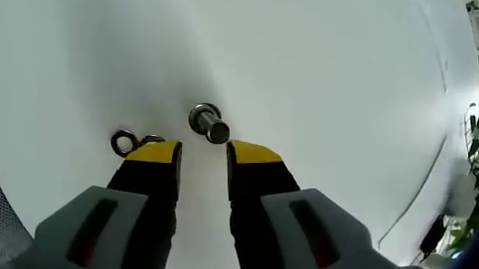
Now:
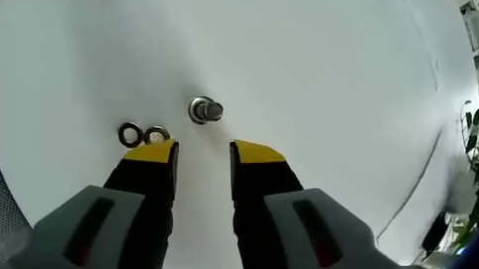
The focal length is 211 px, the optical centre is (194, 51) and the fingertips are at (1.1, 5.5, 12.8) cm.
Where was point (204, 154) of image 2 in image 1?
[205, 162]
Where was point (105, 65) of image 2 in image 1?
[99, 64]
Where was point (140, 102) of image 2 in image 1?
[136, 107]
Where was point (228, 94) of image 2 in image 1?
[233, 97]
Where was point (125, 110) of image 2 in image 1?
[122, 114]
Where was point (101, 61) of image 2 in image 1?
[94, 60]
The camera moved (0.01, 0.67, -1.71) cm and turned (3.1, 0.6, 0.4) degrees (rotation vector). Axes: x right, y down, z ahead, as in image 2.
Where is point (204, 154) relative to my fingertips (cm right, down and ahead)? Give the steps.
Match in image 1: (205, 162)
Lens distortion: too large to triangulate
Depth by eye ≈ 14.1 cm
Right of the camera ≈ 0.7 cm
Down from the camera ≈ 7.6 cm
Offset = (right, down, depth) − fingertips = (0.7, 7.6, 14.1) − (1.1, 5.5, 12.8) = (-0.4, 2.1, 1.3) cm
Between the fingers? no
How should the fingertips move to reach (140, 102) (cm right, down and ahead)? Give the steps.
Match in image 1: (136, 107)
Lens distortion: small
With the camera's turn undone = (136, 107) rotated by (-3.1, -0.6, -0.4) degrees = (133, 120)
Shift in y = 120 − 102 = 18 px
Pixels from centre = 120 − 51 = 69 px
Depth = (focal length × move down − pixels from centre × move ahead) / shift = (211 × 0.67 − 69 × (-1.71)) / 18 = (141.37 − (-117.99)) / 18 = 259.36 / 18 = 14.4 cm
Right of the camera ≈ -3.8 cm
Down from the camera ≈ 3.7 cm
Offset = (right, down, depth) − fingertips = (-3.8, 3.7, 14.4) − (1.1, 5.5, 12.8) = (-4.9, -1.8, 1.6) cm
Between the fingers? no
